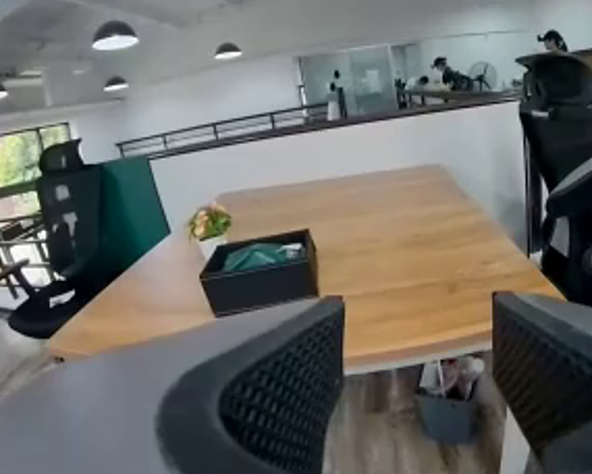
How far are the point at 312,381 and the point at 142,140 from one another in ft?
26.39

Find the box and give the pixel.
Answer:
[260,271]

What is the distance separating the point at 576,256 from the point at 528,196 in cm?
57.3

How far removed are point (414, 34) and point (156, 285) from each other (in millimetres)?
6079

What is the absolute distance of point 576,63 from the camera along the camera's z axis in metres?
0.48

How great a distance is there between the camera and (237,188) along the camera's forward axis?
60.99 inches

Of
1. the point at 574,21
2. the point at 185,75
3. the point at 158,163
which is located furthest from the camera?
the point at 185,75

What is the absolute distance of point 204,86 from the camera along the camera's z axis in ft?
20.83

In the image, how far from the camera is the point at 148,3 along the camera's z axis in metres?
5.03

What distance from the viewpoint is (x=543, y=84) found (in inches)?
24.62

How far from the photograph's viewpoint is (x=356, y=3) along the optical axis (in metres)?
4.86

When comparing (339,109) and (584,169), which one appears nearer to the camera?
(584,169)

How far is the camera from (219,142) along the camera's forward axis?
1484 millimetres

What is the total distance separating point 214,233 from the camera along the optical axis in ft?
2.81

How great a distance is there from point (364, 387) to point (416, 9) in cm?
617.1

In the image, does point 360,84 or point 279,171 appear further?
point 360,84

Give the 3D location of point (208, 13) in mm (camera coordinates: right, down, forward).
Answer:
(-2143, -4369, 5689)

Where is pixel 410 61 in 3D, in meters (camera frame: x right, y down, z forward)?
(2.013, -3.285, 5.002)
